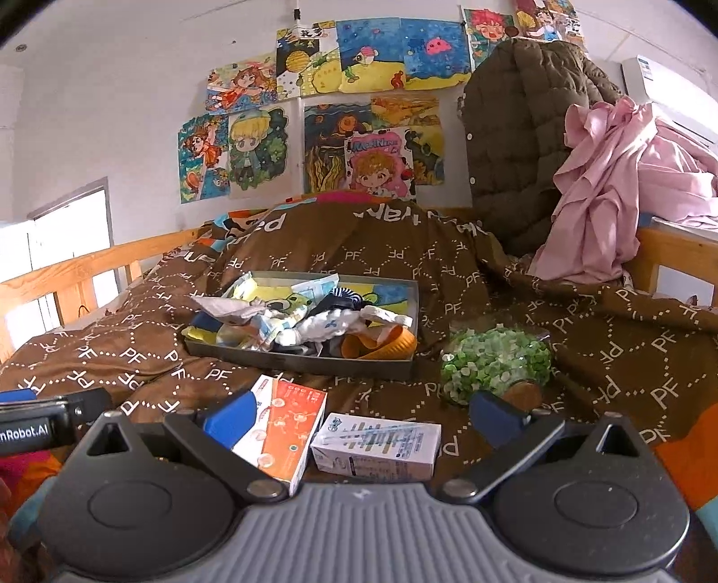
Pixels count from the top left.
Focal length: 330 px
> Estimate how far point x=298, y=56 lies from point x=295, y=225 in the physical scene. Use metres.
0.829 metres
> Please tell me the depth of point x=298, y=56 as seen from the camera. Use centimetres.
100.9 centimetres
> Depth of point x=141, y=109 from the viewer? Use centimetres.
108.0 centimetres
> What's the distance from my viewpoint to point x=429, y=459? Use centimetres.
25.1 centimetres
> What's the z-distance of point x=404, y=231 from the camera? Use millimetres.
755 millimetres
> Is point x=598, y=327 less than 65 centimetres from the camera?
Yes
